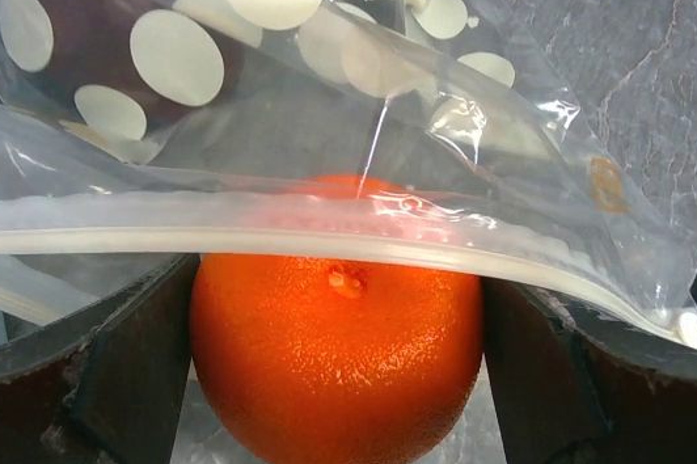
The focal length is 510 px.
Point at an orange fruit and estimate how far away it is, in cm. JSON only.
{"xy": [336, 365], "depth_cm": 10.3}
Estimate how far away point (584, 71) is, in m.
0.254
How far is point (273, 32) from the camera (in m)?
0.148
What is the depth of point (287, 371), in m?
0.103
